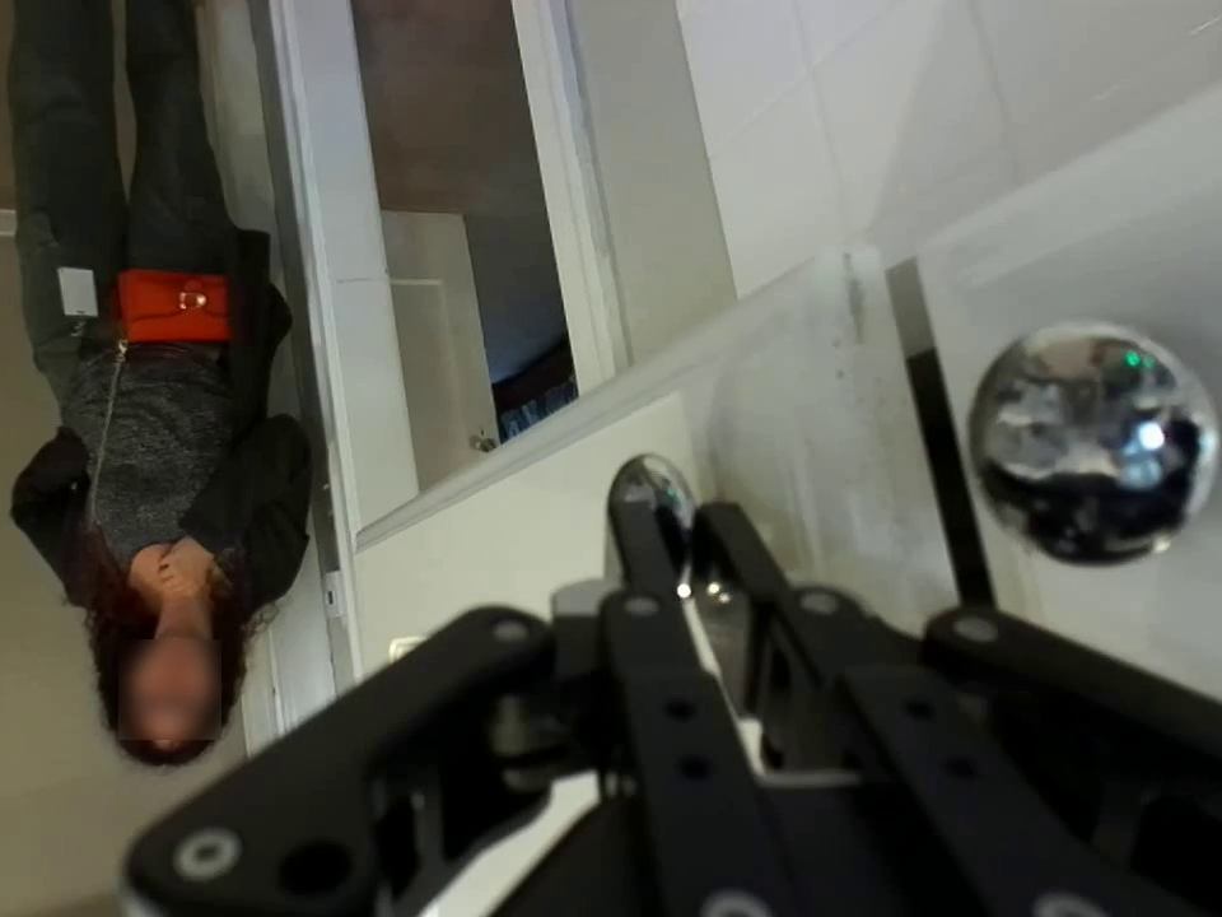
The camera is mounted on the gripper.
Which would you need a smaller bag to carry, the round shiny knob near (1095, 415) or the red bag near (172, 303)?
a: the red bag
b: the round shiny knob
b
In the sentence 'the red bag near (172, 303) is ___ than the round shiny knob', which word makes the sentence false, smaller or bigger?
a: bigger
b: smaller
b
